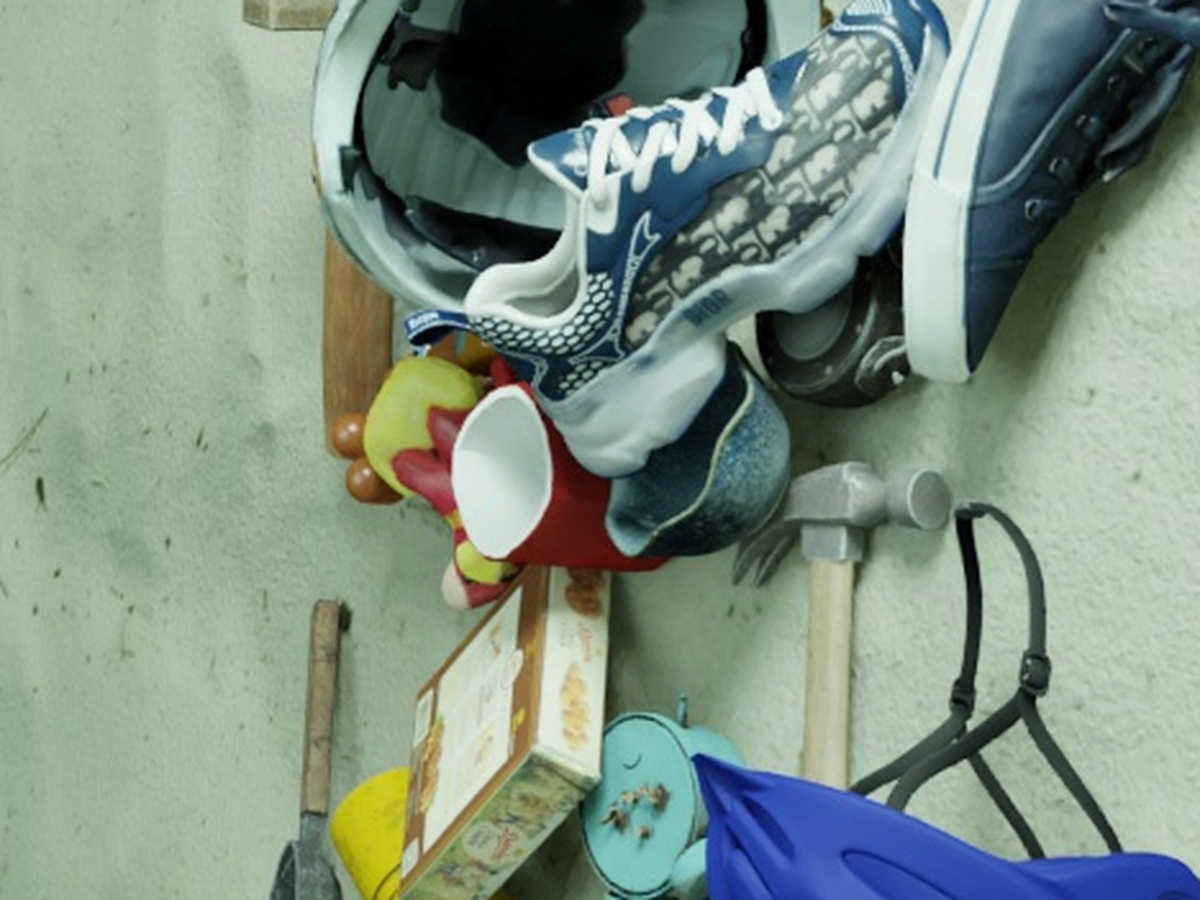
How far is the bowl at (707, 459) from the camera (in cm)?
110.1
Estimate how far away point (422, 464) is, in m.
1.225
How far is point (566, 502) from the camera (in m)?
1.147
